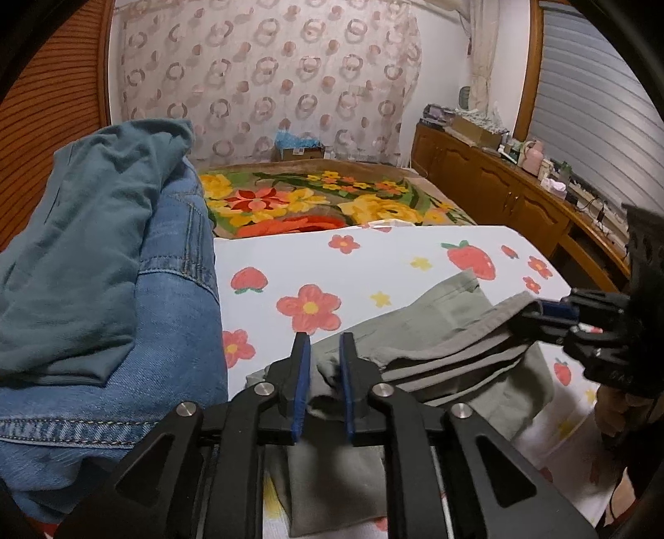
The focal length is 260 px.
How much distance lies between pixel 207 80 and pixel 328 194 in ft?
4.36

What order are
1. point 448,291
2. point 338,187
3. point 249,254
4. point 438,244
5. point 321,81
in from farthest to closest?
point 321,81 → point 338,187 → point 438,244 → point 249,254 → point 448,291

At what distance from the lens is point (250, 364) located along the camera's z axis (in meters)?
0.18

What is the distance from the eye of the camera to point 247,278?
0.24 metres

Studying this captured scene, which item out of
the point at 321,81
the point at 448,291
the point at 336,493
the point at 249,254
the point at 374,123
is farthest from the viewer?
the point at 374,123

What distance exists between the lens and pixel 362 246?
0.956ft

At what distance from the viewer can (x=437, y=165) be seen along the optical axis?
168.4 cm

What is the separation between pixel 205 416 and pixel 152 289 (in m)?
0.07

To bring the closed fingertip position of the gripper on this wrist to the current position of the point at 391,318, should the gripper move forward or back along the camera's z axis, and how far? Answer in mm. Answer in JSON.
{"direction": "forward", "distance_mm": 69}

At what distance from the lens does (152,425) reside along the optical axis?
0.213 ft

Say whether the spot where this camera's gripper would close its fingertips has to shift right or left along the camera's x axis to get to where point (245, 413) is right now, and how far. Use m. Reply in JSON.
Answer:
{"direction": "left", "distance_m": 0.023}

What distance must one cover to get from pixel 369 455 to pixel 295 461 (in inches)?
1.72

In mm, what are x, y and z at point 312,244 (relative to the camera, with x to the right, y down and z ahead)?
(-15, -40, 284)

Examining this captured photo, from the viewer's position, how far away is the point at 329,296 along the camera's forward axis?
23.2 centimetres

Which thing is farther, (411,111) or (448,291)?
(411,111)

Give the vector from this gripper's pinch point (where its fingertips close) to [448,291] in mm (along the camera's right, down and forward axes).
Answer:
(108, -25, 80)

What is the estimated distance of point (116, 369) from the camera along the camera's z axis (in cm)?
6.7

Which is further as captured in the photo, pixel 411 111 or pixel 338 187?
pixel 411 111

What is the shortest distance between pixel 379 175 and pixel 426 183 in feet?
0.95

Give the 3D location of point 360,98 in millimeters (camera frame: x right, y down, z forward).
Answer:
(253, -1340, 1545)

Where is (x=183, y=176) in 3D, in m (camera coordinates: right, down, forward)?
(-0.116, -0.084, 0.175)

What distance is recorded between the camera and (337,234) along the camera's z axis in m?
0.30

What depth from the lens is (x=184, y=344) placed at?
0.300ft

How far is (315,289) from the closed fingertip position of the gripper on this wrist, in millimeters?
109

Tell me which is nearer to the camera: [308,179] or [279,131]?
[308,179]

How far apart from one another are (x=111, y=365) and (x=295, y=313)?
158 mm

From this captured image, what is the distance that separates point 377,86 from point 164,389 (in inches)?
82.36
